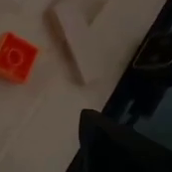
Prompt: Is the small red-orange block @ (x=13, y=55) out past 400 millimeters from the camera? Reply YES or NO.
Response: NO

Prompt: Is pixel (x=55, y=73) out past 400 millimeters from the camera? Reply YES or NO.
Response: NO

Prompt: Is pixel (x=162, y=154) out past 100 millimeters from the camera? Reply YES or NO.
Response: NO

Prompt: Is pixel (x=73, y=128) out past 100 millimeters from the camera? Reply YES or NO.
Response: YES

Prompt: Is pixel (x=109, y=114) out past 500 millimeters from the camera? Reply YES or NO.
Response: NO

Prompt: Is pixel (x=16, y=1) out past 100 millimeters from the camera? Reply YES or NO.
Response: YES

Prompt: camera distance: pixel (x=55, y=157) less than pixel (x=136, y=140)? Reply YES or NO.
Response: NO

